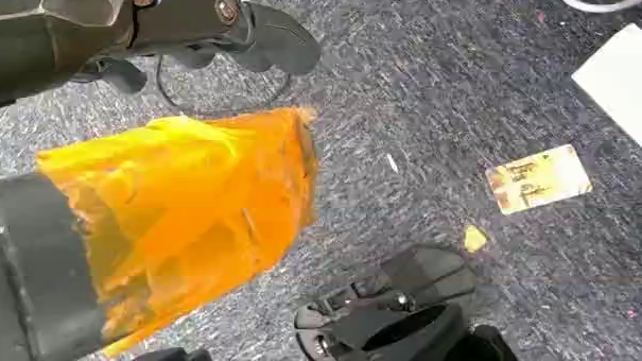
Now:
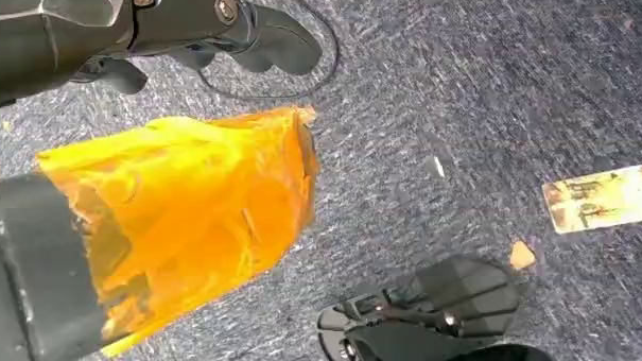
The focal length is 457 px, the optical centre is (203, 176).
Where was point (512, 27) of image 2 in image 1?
[443, 28]
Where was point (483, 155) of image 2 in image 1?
[430, 148]
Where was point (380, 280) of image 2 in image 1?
[349, 276]
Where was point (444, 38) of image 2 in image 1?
[384, 43]
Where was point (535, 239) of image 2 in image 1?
[485, 222]
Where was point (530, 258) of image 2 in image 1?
[482, 240]
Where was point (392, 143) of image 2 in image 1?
[347, 144]
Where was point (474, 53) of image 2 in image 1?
[413, 54]
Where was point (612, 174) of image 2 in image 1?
[544, 155]
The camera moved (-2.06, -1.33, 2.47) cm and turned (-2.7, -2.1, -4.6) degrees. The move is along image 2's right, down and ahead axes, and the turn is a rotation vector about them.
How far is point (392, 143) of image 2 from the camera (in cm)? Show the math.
Same point in image 1: (347, 144)
Lens distortion: small
Corrected for the turn = (347, 144) rotated by (2.7, 2.1, 4.6) degrees = (369, 134)
Shift in x = 369 - 392 = -23 px
Pixels from centre = 369 - 203 = 166 px
Depth = (focal length * move right - pixels from centre * move ahead) / shift = (457 * (-2.06) - 166 * 2.47) / (-23) = (-941.42 - 410.02) / (-23) = -1351.44 / (-23) = 58.8 cm
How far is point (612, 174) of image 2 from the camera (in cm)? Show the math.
Same point in image 1: (544, 155)
Lens distortion: too large to triangulate
Estimated depth ~ 46.3 cm
